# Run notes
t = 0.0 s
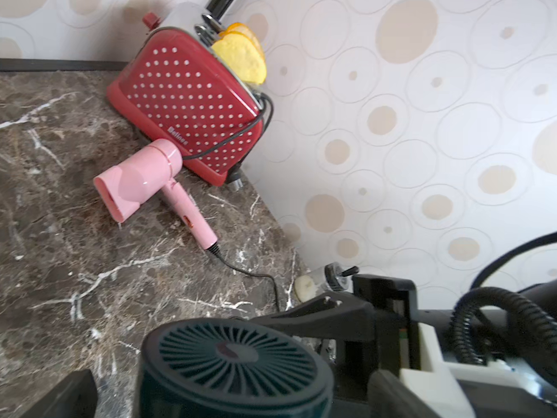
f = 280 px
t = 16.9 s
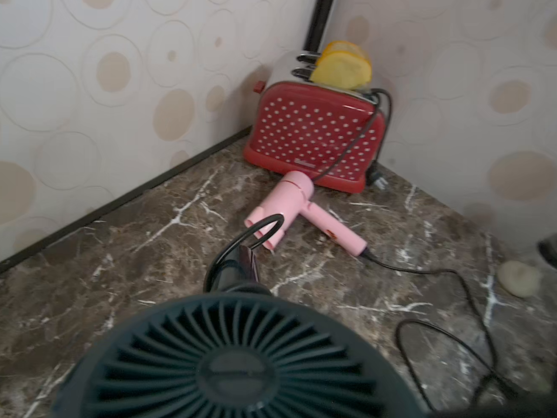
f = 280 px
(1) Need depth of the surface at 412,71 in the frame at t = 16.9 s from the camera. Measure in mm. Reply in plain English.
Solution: Along the camera's viewing axis, the surface at 412,71 in the frame at t = 16.9 s is 719 millimeters out.
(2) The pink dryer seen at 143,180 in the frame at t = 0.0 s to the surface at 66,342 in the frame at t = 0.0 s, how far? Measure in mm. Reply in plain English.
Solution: Going straight from the pink dryer seen at 143,180 in the frame at t = 0.0 s to the surface at 66,342 in the frame at t = 0.0 s covers 225 millimeters.
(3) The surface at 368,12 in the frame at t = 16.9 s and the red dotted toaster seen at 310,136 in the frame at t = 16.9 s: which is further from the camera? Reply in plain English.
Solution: Depth comparison of the surface at 368,12 in the frame at t = 16.9 s and the red dotted toaster seen at 310,136 in the frame at t = 16.9 s: the farther is the surface at 368,12 in the frame at t = 16.9 s.
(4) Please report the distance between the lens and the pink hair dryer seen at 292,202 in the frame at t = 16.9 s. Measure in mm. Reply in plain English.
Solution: By my estimate, the pink hair dryer seen at 292,202 in the frame at t = 16.9 s is 551 millimeters from the camera.
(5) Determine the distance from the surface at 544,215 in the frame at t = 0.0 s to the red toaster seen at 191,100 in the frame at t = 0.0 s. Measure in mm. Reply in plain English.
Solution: The surface at 544,215 in the frame at t = 0.0 s and the red toaster seen at 191,100 in the frame at t = 0.0 s are 728 millimeters apart.
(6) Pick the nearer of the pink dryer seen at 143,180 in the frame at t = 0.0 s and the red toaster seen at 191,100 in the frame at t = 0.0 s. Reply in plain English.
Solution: Out of the pink dryer seen at 143,180 in the frame at t = 0.0 s and the red toaster seen at 191,100 in the frame at t = 0.0 s, closest to the camera is the pink dryer.
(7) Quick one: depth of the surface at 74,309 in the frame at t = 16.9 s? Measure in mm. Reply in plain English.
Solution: The surface at 74,309 in the frame at t = 16.9 s has a depth from the camera of 381 millimeters.
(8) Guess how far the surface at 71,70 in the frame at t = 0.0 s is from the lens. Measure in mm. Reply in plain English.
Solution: Seen from the camera, the surface at 71,70 in the frame at t = 0.0 s lies at a depth of 462 millimeters.
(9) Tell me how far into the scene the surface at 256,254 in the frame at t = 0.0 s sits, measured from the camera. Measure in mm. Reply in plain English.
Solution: Relative to the camera, the surface at 256,254 in the frame at t = 0.0 s sits at a depth of 643 millimeters.
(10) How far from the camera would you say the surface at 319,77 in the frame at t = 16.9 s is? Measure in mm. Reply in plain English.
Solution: The surface at 319,77 in the frame at t = 16.9 s lies at roughly 571 millimeters from the camera.
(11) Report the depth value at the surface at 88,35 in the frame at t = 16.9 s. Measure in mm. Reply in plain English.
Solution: The camera sees the surface at 88,35 in the frame at t = 16.9 s at a depth of 366 millimeters.
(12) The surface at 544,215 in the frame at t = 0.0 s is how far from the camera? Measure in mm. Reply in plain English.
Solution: The distance between the lens and the surface at 544,215 in the frame at t = 0.0 s is 676 millimeters.
